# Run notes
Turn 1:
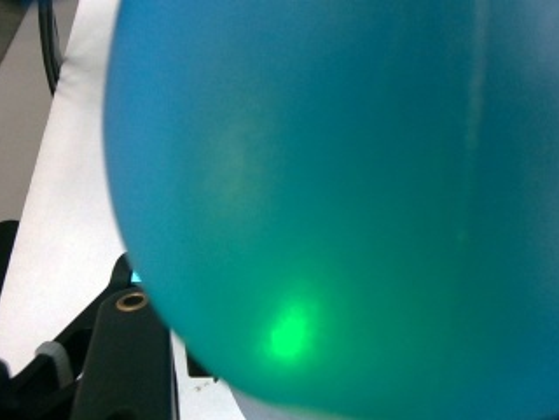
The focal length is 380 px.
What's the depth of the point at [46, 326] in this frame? 22 centimetres
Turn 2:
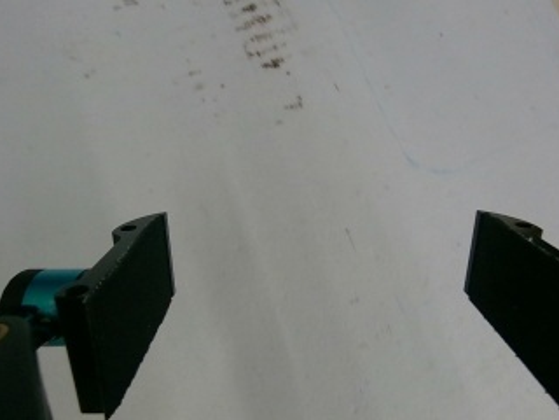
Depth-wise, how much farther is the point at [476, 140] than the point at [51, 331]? 22 centimetres
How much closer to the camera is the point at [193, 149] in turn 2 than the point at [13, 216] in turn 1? 74 centimetres
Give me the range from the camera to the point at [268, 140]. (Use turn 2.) 25 centimetres
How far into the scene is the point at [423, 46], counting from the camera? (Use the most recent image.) 30 centimetres
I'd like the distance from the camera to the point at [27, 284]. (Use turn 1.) 24 centimetres
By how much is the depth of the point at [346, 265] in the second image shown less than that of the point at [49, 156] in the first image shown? 4 centimetres
